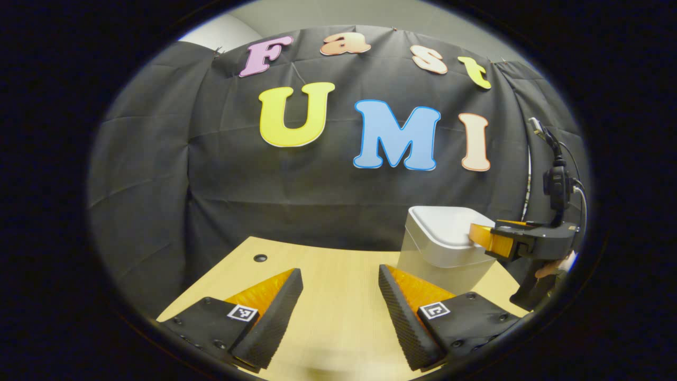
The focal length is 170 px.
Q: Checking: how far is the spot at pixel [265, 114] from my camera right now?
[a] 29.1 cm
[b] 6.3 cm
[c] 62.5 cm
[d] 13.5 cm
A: c
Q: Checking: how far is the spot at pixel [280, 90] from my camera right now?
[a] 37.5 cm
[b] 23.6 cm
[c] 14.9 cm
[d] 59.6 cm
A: d
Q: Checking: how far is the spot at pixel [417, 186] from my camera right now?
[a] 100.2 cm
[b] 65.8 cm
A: b
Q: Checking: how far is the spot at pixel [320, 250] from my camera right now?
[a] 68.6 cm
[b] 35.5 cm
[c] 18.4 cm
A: a
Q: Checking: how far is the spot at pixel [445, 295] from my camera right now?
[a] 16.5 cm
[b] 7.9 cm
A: b
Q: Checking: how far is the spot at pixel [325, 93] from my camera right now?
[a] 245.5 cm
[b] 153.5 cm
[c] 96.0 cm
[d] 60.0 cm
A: d
